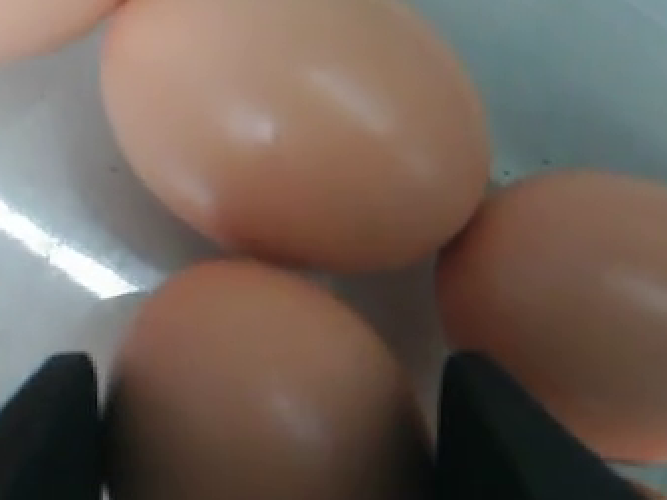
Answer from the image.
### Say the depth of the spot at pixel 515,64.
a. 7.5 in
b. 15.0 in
a

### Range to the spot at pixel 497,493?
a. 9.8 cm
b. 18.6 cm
a

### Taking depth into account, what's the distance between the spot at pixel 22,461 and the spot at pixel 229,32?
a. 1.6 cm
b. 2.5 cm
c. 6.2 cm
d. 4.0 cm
c

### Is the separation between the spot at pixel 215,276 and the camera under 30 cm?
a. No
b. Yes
b

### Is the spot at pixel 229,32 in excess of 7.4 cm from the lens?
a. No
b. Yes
b

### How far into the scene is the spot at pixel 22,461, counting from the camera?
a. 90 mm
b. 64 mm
a

